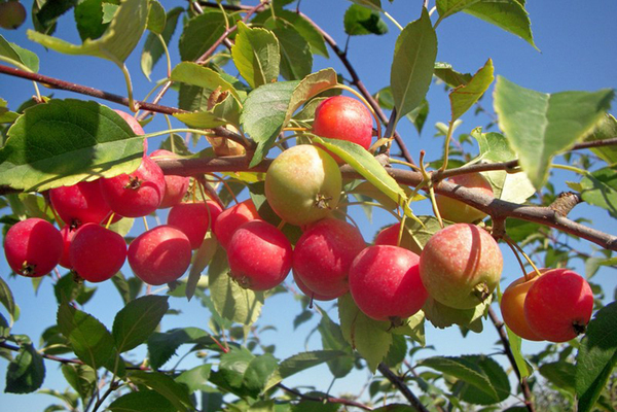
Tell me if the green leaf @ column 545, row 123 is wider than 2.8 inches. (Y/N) N
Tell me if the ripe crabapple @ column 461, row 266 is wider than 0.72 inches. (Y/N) Y
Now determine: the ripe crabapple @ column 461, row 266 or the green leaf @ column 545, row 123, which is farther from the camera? the ripe crabapple
